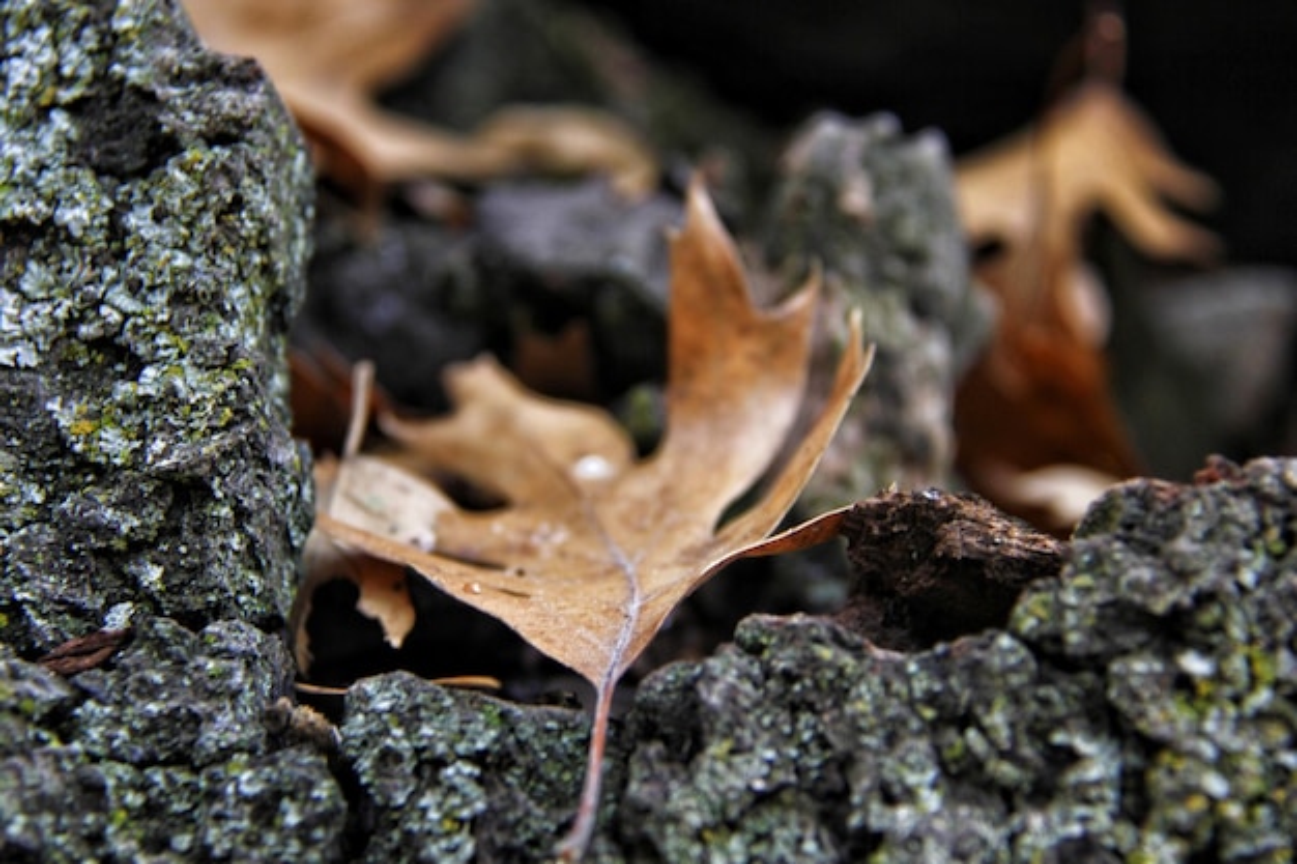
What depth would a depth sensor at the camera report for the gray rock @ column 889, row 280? 357 mm, roughly.
